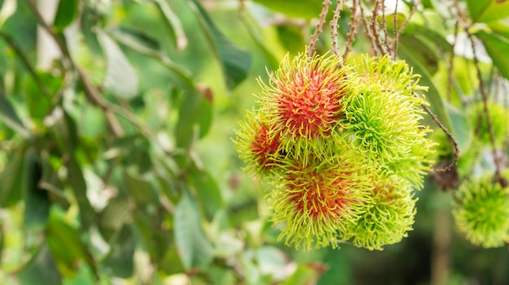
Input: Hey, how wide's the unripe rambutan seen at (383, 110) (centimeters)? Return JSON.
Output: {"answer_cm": 5.5}
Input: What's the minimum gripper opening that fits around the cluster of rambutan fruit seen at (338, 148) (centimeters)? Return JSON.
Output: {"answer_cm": 10.3}
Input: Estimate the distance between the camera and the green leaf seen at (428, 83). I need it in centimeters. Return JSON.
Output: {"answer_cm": 59.2}
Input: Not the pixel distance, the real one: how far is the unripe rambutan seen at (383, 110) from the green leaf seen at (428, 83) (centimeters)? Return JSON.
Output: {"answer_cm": 11.7}
